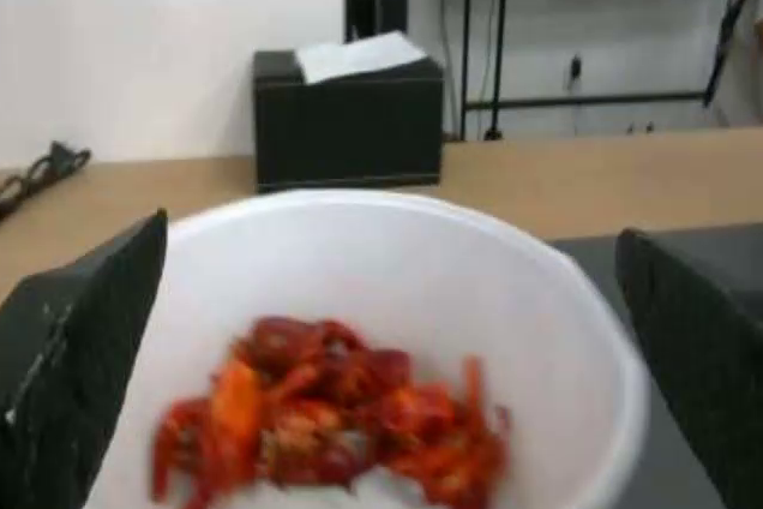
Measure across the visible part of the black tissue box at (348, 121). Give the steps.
True size ≈ 19.2 cm
Edge pixels: (254, 121), (442, 121)
Apparent size = 442 − 254 = 188 px
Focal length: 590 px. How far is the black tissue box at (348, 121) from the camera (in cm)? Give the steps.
Distance from the camera = focal length × true size / apparent size = 590 × 19.2 / 188 = 60.3 cm
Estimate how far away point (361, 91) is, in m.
0.58
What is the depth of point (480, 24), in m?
2.89
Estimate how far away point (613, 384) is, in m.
0.21
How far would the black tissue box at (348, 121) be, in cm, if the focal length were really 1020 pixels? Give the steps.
Distance from the camera = focal length × true size / apparent size = 1020 × 19.2 / 188 = 104.2 cm
